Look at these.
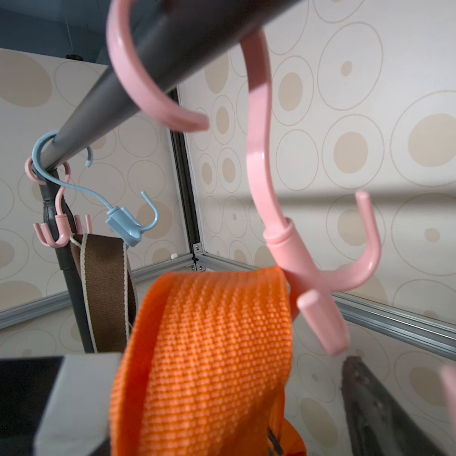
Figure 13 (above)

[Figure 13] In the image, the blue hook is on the left.
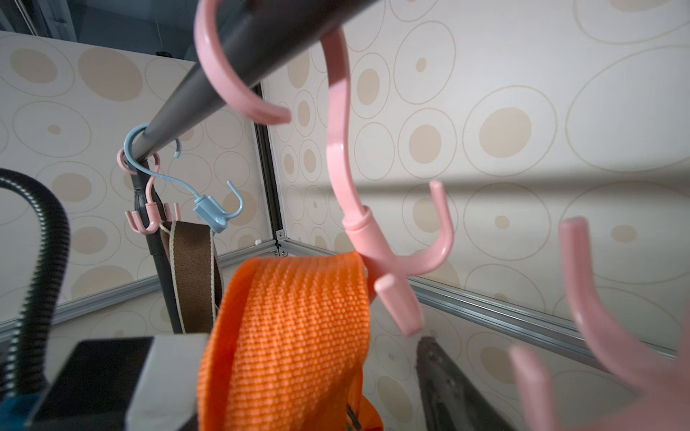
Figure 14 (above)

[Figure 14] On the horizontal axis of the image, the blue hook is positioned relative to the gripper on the left.
